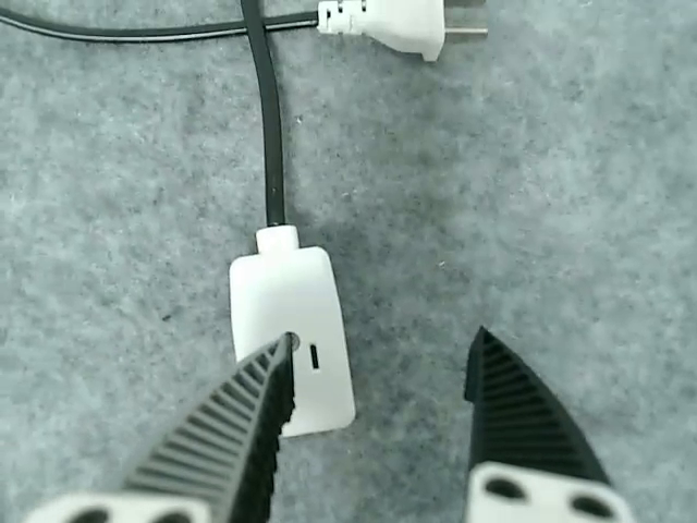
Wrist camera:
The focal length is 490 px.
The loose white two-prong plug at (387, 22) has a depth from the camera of 6 inches.
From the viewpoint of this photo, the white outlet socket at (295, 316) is 5 inches away.
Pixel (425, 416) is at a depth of 6 inches.
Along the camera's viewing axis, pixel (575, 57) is 6 inches out.
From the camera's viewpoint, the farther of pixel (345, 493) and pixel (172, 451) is pixel (345, 493).
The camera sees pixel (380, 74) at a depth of 6 inches.
